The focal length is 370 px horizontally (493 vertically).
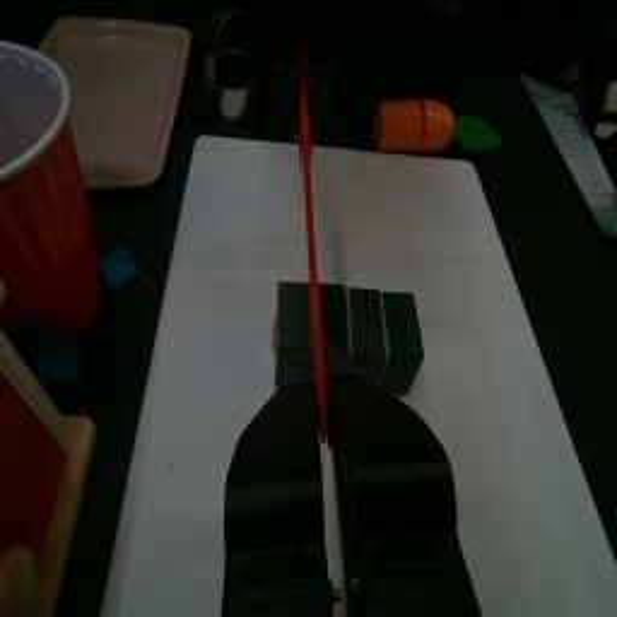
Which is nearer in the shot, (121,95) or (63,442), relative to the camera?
(63,442)

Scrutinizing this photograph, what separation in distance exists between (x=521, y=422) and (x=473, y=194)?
0.179 meters

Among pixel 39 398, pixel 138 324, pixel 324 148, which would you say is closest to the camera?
pixel 39 398

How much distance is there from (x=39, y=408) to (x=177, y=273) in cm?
11.4

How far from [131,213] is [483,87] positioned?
0.427 metres

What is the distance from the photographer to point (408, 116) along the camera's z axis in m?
0.360

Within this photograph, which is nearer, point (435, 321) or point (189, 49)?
point (435, 321)

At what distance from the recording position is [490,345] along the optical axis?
26.8cm

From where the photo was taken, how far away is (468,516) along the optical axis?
0.208 metres

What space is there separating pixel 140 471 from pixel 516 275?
0.301 metres

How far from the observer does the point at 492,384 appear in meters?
0.252

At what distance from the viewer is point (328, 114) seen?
1.311ft

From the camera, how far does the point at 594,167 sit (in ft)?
1.996

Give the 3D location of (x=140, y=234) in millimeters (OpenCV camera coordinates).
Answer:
(-129, -46, 284)

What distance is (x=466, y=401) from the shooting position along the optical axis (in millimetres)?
242

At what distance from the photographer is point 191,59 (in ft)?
1.393

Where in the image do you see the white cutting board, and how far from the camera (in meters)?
(447, 266), 0.301 meters

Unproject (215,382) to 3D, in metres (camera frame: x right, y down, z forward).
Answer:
(-0.058, 0.031, 0.232)
